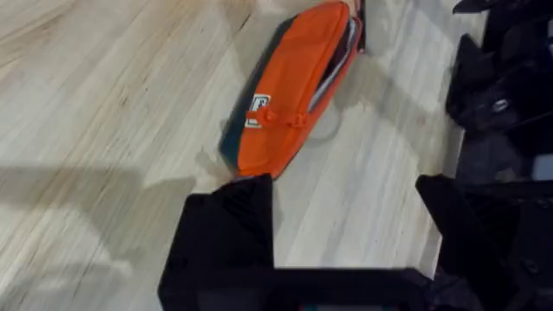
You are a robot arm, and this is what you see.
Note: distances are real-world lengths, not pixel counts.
- what is distance between pixel (76,33) and pixel (280,115)
- Taking depth into account, pixel (76,33) and pixel (280,115) are 20.1 cm apart.
- Report the depth value at pixel (280,115).
- The scene depth at pixel (280,115) is 29.6 cm.
- From this vantage point, how far off is pixel (76,33)?
- The camera sees pixel (76,33) at a depth of 28.7 cm.
- In this picture, how far from the camera is pixel (41,145)?
- The camera sees pixel (41,145) at a depth of 26.5 cm.
